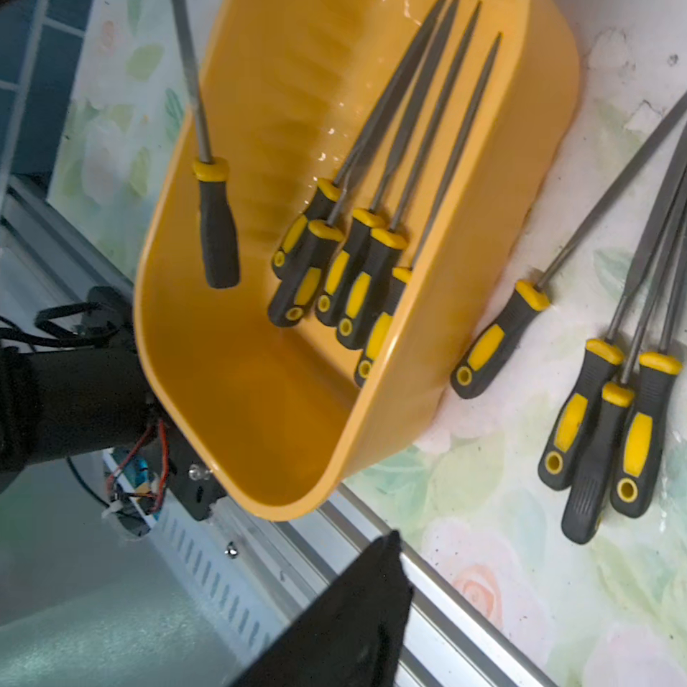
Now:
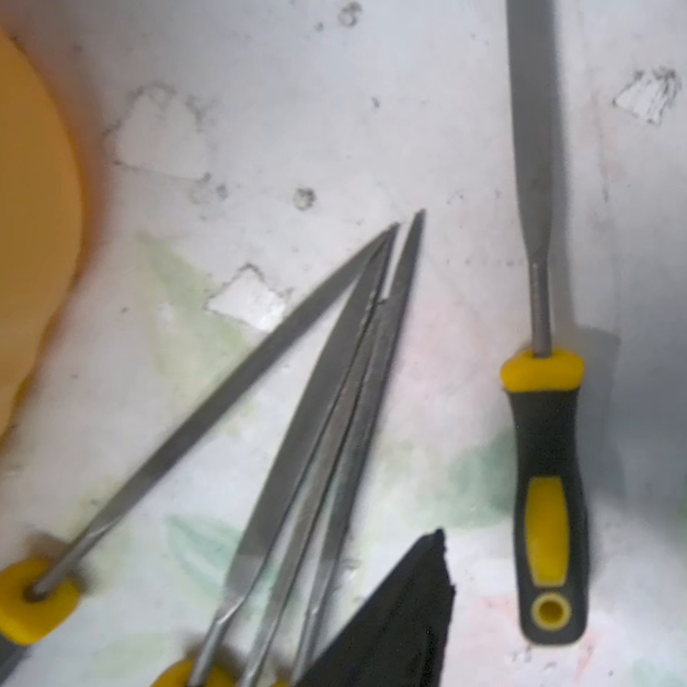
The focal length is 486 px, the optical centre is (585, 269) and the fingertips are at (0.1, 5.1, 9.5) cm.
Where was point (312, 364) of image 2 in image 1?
[675, 144]
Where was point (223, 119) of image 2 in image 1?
[635, 34]
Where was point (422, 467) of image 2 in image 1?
out of view
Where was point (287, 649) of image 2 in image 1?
[655, 332]
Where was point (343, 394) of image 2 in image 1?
out of view
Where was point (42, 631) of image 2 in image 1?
[541, 306]
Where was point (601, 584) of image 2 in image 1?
out of view
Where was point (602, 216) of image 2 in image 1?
out of view
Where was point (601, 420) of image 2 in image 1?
out of view
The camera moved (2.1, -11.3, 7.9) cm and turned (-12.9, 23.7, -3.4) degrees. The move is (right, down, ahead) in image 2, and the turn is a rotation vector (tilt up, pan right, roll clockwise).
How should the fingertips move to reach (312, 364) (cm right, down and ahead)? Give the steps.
Same point in image 1: (675, 144)
Lens distortion: small
Without the rotation = (675, 144) rotated by (12.9, -23.7, 3.4) degrees = (481, 15)
Parallax in y = 15 - 364 = -349 px
Pixels from centre = 15 - 269 = -254 px
Depth = (focal length * move down - pixels from centre * move ahead) / parallax = (486 * (-11.3) - (-254) * 7.9) / (-349) = (-5491.8 - (-2006.6)) / (-349) = -3485.2 / (-349) = 10.0 cm
Right of the camera = (x - centre x) * depth / focal length = (312 - 585) * 10.0 / 486 = -5.6 cm
Down from the camera = (y - centre y) * depth / focal length = (364 - 269) * 10.0 / 486 = 2.0 cm
Offset = (right, down, depth) - fingertips = (-5.6, 2.0, 10.0) - (0.1, 5.1, 9.5) = (-5.7, -3.1, 0.5) cm
Between the fingers? no
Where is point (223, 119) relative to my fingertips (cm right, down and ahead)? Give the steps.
Same point in image 1: (635, 34)
Lens distortion: small, but non-square pixels can throw off triangulation
Depth ~ 9.9 cm
Right of the camera ~ -7.4 cm
Down from the camera ~ -2.9 cm
Offset = (right, down, depth) - fingertips = (-7.4, -2.9, 9.9) - (0.1, 5.1, 9.5) = (-7.5, -8.0, 0.4) cm
Between the fingers? no
